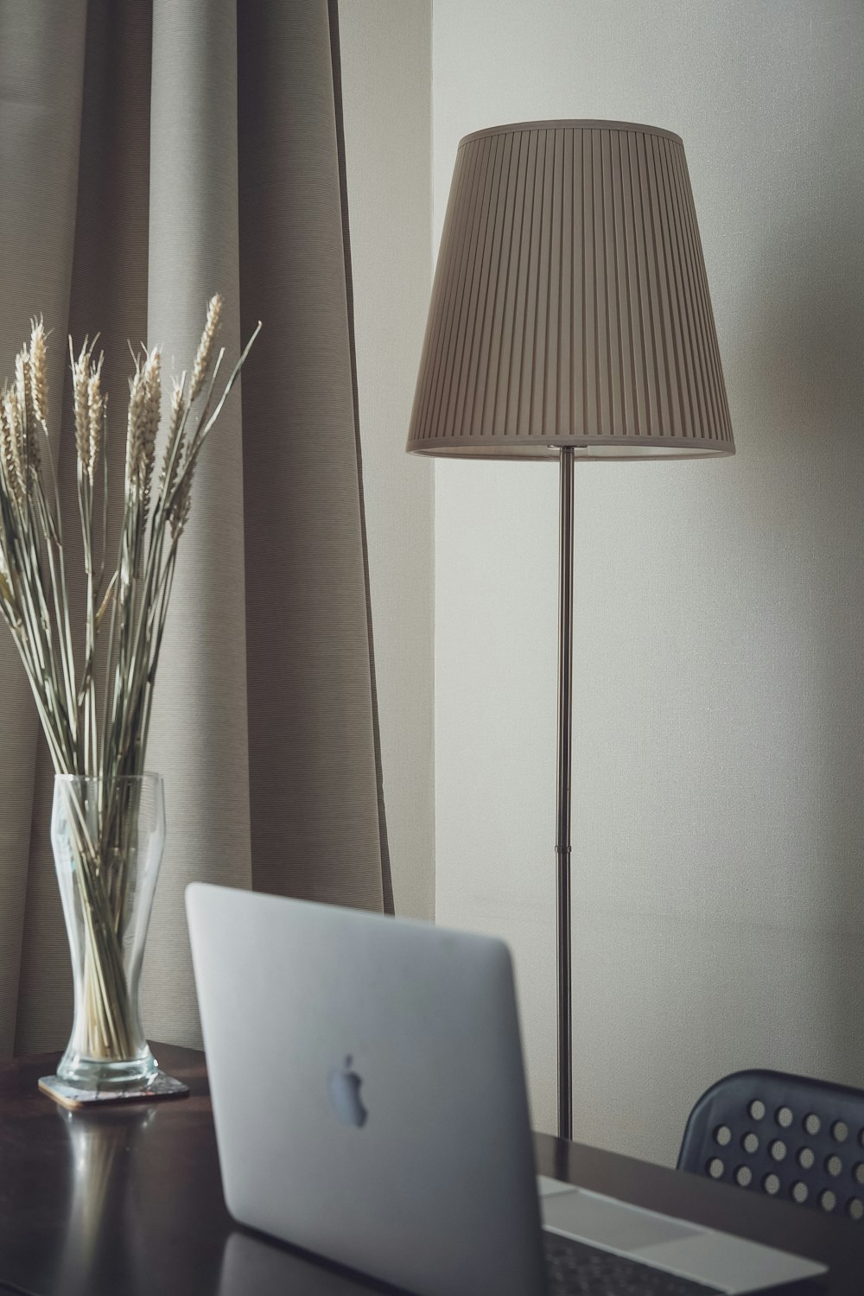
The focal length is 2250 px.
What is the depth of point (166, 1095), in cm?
188.4
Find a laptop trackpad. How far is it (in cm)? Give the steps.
Pixel: (609, 1221)
Endpoints: (540, 1205), (700, 1231)
Span in the image = √((700 - 540)² + (1231 - 1205)²) = 162 px
True span ≈ 11.3 cm
Distance from the camera = focal length · true span / span in the image = 2250 · 11.3 / 162 = 156.9 cm
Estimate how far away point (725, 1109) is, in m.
1.884
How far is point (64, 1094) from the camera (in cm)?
186.9
